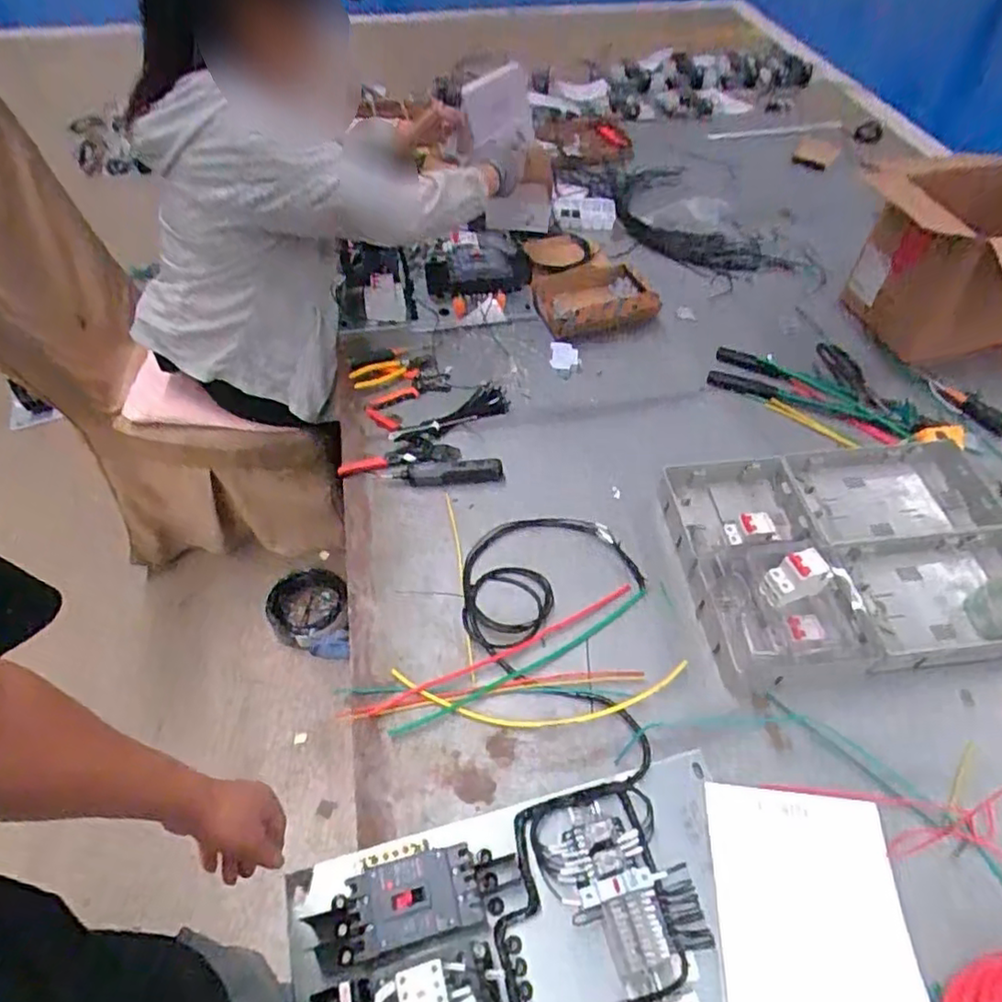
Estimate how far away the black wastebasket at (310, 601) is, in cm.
156.3
